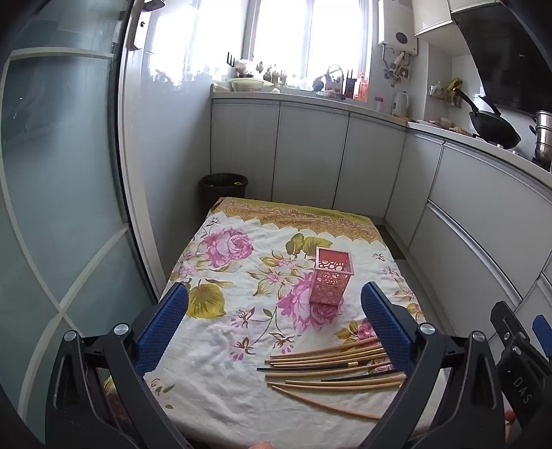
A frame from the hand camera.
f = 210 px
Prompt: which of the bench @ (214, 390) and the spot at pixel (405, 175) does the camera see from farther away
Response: spot at pixel (405, 175)

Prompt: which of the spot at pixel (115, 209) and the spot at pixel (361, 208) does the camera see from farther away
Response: spot at pixel (361, 208)

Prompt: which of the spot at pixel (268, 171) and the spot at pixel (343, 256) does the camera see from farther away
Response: spot at pixel (268, 171)

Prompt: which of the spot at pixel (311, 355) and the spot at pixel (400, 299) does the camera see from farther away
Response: spot at pixel (400, 299)

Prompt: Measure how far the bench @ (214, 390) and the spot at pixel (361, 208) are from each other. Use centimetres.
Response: 134.8

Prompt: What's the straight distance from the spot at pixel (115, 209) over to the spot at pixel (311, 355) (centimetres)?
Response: 47.8

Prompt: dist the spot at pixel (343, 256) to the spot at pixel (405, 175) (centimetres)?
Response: 99.8

